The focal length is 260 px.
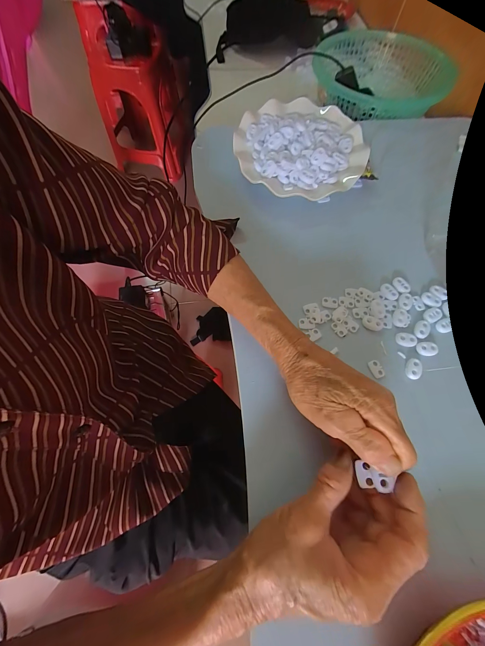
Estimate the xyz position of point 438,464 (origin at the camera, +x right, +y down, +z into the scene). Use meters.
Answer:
(0.223, 0.161, 0.292)

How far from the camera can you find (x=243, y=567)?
0.17 metres

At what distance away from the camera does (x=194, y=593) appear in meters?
0.18

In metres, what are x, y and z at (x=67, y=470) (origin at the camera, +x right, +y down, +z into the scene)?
(-0.164, 0.138, 0.239)

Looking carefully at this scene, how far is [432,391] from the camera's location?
31.6 cm

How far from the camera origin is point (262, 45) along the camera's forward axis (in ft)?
1.90

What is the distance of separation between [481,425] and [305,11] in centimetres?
78.8

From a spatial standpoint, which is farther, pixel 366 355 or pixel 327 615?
pixel 366 355

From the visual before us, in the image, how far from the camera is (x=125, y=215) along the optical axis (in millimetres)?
229

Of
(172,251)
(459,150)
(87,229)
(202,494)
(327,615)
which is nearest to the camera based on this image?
(327,615)

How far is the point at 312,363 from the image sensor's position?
201 millimetres

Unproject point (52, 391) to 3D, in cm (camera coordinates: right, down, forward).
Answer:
(-14.8, 5.3, 19.9)

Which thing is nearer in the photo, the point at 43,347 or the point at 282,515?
the point at 282,515

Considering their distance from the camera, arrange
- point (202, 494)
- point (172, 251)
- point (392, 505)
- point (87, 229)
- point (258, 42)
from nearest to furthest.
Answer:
point (392, 505) → point (87, 229) → point (172, 251) → point (202, 494) → point (258, 42)

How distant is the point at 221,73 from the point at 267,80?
248 millimetres

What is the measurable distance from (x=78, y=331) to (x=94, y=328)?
0.02 metres

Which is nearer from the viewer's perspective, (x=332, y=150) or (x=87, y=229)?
(x=87, y=229)

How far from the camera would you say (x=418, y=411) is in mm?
316

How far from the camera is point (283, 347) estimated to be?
217mm

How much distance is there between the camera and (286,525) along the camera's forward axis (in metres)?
0.17

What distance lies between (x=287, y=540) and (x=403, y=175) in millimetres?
448

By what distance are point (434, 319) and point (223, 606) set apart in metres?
0.32

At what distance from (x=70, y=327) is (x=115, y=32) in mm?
1754
